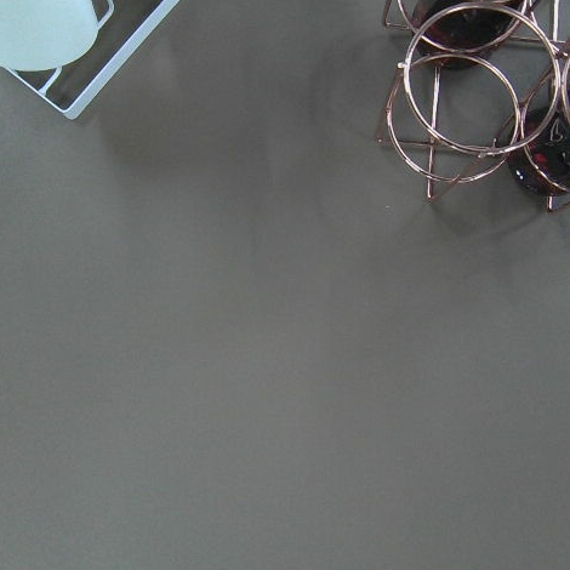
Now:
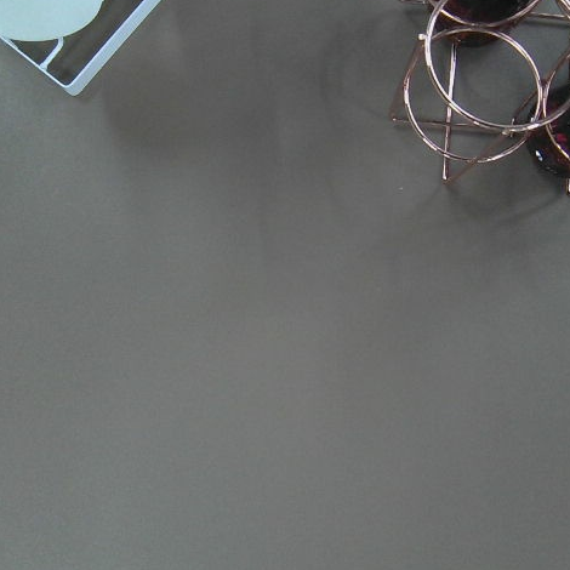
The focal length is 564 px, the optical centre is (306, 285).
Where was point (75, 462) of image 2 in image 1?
[72, 475]
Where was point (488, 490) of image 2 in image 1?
[474, 499]
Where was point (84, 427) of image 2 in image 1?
[81, 440]
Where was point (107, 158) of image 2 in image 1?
[103, 179]
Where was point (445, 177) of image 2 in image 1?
[429, 196]
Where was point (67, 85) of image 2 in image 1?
[65, 110]
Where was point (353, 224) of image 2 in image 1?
[341, 242]
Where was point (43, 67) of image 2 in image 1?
[41, 92]
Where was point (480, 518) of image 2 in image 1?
[467, 527]
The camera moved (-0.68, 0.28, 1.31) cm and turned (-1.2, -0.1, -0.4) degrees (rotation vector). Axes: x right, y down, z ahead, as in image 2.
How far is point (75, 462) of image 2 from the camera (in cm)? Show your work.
Match in image 1: (72, 475)
Lens distortion: small
Without the rotation = (72, 475) rotated by (1.2, 0.1, 0.4) degrees = (73, 460)
Disparity in x = 73 - 75 = -2 px, too small to triangulate
Depth by eye ~ 38.2 cm
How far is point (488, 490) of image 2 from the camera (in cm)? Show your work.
Match in image 1: (474, 499)
Lens distortion: small
Without the rotation = (474, 499) rotated by (1.2, 0.1, 0.4) degrees = (472, 487)
Disparity in x = 472 - 488 = -16 px
Pixels from centre = 472 - 306 = 166 px
Depth = (focal length * move right - pixels from centre * move ahead) / disparity = (564 * (-0.68) - 166 * 1.31) / (-16) = (-383.52 - 217.46) / (-16) = -600.98 / (-16) = 37.6 cm
